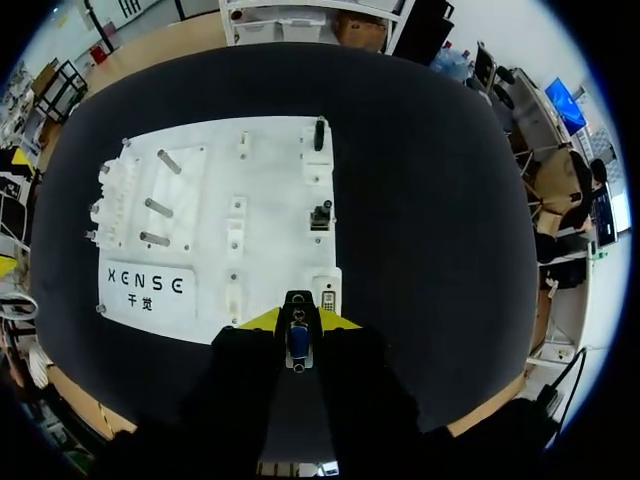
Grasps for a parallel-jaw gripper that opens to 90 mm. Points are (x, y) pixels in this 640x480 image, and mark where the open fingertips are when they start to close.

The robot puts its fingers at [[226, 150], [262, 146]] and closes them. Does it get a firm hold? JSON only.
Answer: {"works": true}

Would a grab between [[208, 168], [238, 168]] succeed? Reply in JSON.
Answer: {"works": false, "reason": "misses"}

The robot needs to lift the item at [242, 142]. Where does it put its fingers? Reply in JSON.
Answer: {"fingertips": [[229, 144], [260, 144]]}

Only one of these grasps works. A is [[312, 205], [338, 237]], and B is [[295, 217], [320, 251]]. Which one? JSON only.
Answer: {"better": "A", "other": "slips"}

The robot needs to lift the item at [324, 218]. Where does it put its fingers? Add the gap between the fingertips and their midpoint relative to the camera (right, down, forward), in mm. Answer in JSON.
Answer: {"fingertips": [[297, 228], [340, 221]], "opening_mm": 41, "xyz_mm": [10, -9, 196]}

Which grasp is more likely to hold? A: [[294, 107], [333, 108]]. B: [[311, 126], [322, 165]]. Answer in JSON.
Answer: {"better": "B", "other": "misses"}

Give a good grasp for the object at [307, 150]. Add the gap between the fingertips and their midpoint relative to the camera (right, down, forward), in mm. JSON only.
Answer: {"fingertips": [[296, 147], [335, 155]], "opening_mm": 38, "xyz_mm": [7, -80, 194]}

